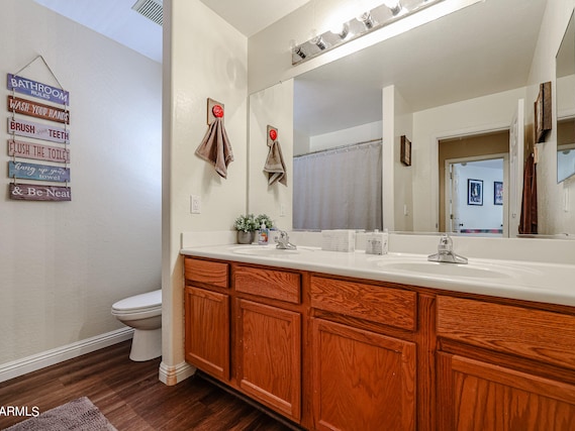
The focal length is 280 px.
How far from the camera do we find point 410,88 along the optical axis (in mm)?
1469

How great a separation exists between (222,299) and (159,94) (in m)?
2.09

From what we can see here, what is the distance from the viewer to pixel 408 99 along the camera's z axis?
1.47m

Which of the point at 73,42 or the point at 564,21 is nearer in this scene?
the point at 564,21

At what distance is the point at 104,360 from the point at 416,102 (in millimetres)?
2599

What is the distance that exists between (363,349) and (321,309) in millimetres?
205

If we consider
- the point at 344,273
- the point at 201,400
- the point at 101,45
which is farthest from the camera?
the point at 101,45

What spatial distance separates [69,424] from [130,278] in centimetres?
117

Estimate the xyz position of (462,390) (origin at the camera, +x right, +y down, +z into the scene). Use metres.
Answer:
(0.51, 0.51, 0.79)

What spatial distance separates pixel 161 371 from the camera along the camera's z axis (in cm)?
172

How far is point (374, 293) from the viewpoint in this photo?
0.95 m

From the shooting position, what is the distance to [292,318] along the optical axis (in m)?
1.18

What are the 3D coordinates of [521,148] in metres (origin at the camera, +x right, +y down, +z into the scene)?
(1.03, -0.29, 1.20)

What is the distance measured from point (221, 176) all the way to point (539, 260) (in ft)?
5.80

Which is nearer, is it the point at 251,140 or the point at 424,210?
the point at 424,210

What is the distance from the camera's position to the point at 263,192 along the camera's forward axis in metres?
2.11

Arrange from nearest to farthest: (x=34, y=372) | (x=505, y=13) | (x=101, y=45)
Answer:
1. (x=505, y=13)
2. (x=34, y=372)
3. (x=101, y=45)

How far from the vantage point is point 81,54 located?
81.5 inches

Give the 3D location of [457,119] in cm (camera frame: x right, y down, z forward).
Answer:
(82, -47, 133)

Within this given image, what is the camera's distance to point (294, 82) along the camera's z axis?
1942mm

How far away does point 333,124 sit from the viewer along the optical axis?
1.76 metres

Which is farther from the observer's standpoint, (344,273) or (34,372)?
(34,372)

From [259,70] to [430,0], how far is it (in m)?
1.20
